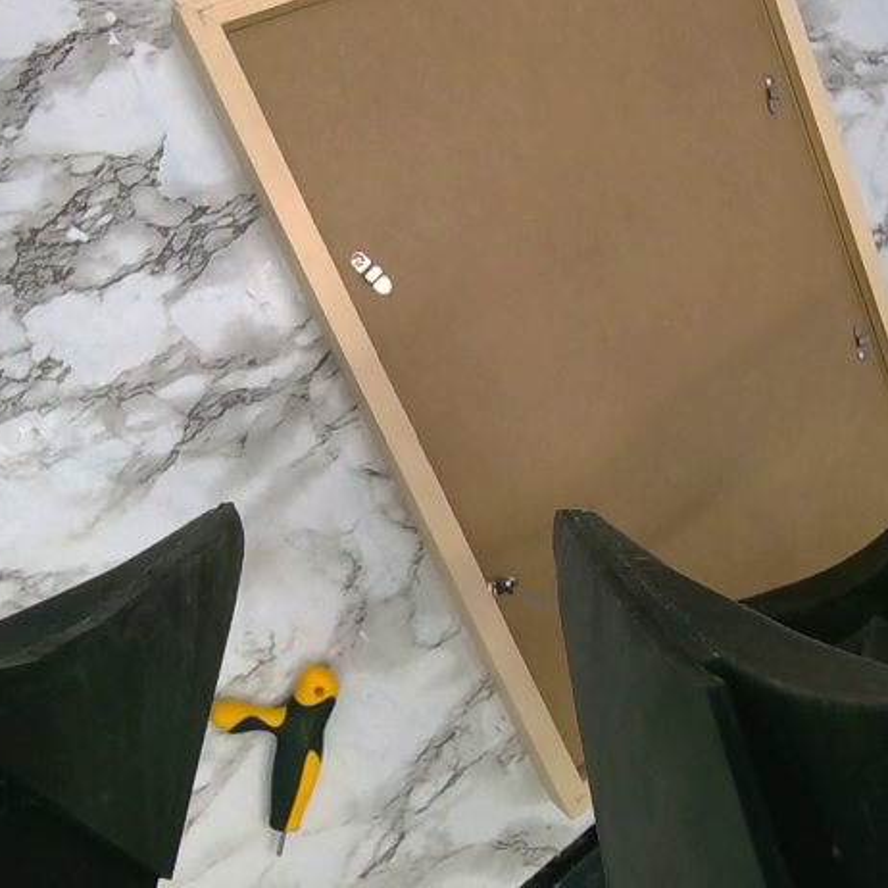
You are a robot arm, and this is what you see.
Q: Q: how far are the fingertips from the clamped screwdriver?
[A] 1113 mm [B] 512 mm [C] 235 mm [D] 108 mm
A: C
